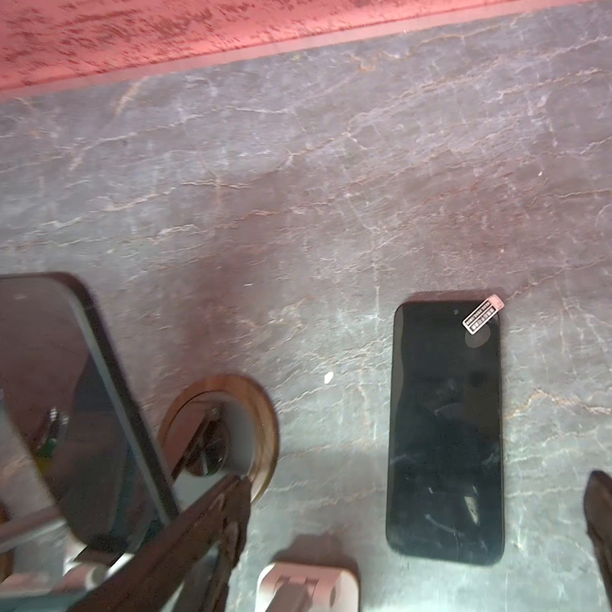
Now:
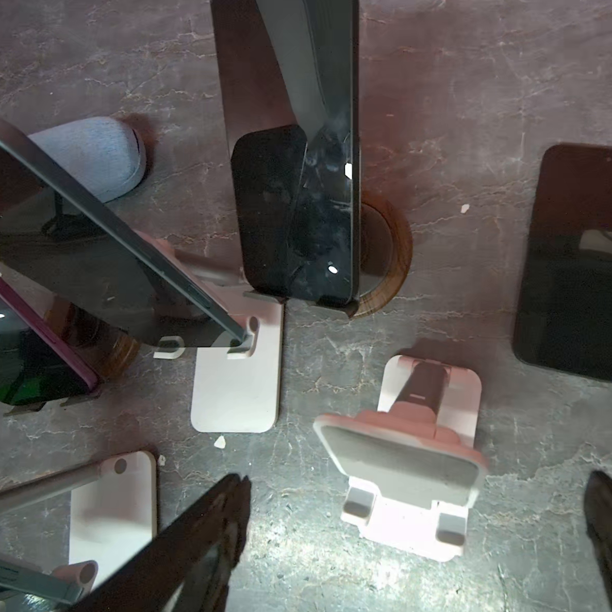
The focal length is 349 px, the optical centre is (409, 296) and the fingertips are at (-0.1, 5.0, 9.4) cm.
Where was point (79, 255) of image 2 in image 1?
out of view
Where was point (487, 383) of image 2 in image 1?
[367, 580]
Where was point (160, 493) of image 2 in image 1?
out of view
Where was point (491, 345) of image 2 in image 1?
[367, 533]
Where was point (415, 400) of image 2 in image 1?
out of view
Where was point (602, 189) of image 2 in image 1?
[454, 344]
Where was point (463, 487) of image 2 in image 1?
out of view
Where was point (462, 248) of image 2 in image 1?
[329, 423]
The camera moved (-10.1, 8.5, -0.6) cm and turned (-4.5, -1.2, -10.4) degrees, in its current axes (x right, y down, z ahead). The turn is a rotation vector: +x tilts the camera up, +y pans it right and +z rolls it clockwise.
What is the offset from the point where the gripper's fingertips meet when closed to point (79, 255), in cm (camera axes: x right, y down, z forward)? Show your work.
Match in image 1: out of view, so can't triangulate
Depth by eye ~ 14.6 cm
Right of the camera = (x - centre x) * depth / focal length = (79 - 409) * 14.6 / 349 = -13.8 cm
Down from the camera = (y - centre y) * depth / focal length = (255 - 296) * 14.6 / 349 = -1.7 cm
From the fingertips = (right, down, depth) - fingertips = (-13.8, -1.7, 14.6) - (-0.1, 5.0, 9.4) = (-13.7, -6.7, 5.2) cm
Between the fingers? no
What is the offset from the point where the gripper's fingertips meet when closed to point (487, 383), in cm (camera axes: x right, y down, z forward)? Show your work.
Match in image 1: (367, 580)
Lens distortion: small
Without the rotation = (367, 580) rotated by (4.5, 1.2, 10.4) degrees = (331, 526)
Disparity in x = 331 - 487 = -156 px
Pixels from centre = 331 - 409 = -78 px
Depth = (focal length * move right - pixels from centre * move ahead) / disparity = (349 * (-10.1) - (-78) * (-0.6)) / (-156) = (-3524.9 - 46.8) / (-156) = -3571.7 / (-156) = 22.9 cm
Right of the camera ~ 5.1 cm
Down from the camera ~ 5.4 cm
From the fingertips = (right, down, depth) - fingertips = (5.1, 5.4, 22.9) - (-0.1, 5.0, 9.4) = (5.2, 0.4, 13.5) cm
Between the fingers? no
